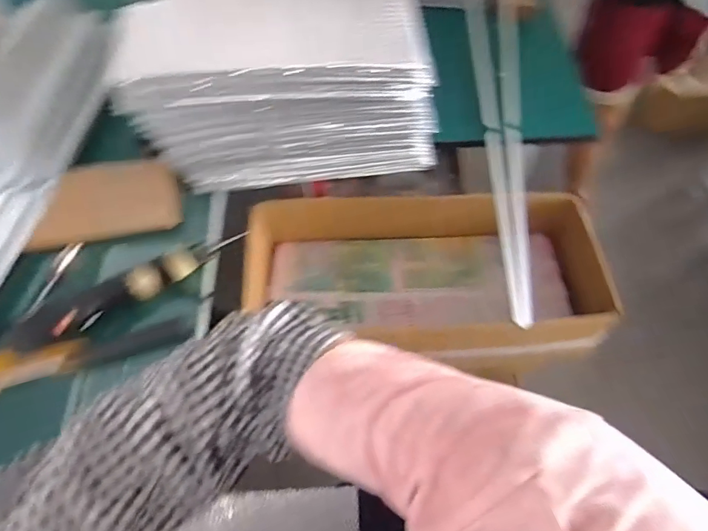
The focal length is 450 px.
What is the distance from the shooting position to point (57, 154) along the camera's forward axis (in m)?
0.660

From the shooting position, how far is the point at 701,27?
82.2 cm

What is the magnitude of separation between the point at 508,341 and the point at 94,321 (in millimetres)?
638

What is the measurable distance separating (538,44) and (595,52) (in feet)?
0.728

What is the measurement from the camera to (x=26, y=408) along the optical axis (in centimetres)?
57.3

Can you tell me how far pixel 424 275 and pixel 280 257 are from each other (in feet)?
0.885

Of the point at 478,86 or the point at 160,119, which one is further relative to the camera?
the point at 478,86

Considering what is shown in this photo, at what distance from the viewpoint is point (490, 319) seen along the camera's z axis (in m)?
0.793

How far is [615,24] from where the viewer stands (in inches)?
35.11

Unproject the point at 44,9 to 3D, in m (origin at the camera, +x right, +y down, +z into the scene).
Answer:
(-0.447, -0.378, 0.748)

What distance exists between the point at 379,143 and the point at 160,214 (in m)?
0.441

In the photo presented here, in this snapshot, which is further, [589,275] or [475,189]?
[475,189]

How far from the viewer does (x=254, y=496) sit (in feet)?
1.692

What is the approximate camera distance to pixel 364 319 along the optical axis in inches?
31.90

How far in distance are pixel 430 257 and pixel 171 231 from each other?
0.424 metres

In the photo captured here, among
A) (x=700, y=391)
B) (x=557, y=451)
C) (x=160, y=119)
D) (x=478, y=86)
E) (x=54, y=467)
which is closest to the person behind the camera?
(x=557, y=451)

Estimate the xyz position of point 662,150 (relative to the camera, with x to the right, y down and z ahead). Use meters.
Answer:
(0.826, -0.309, 1.121)

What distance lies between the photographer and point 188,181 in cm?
65.0

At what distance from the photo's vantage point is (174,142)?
1.966 ft

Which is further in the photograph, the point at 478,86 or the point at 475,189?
the point at 475,189

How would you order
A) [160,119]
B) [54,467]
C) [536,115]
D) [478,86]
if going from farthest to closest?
[536,115] > [478,86] > [160,119] > [54,467]

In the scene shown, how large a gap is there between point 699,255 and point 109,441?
4.431 ft

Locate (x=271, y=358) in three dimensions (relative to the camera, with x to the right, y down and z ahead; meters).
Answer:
(-0.054, 0.064, 0.321)
